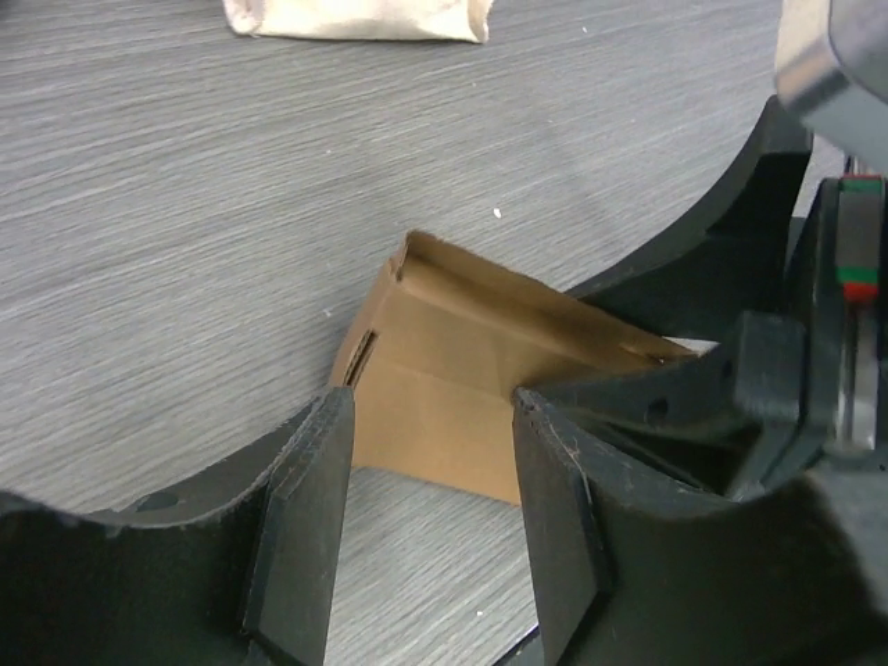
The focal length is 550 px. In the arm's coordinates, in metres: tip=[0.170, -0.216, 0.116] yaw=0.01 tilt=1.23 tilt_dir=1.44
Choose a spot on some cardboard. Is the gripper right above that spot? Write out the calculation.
Cardboard: at (451, 329)
Going straight down, the gripper lands at: (366, 438)
Error right in the image ≈ 0.018 m
Error up in the image ≈ 0.034 m
Image right, in the arm's axes = (cos(yaw), sin(yaw)) = (cos(0.01), sin(0.01)) = (1.000, 0.010)
Image up, in the arm's axes = (-sin(yaw), cos(yaw)) = (-0.010, 1.000)
Move = error right × image right + error up × image up = 0.018 × (1.000, 0.010) + 0.034 × (-0.010, 1.000) = (0.018, 0.034) m
New position = tip + move = (0.170, -0.216) + (0.018, 0.034) = (0.188, -0.182) m
Distance to move = √(0.018² + 0.034²) = 0.038 m
Lined up (within 0.02 m)? 0.038 ≥ 0.02, so no
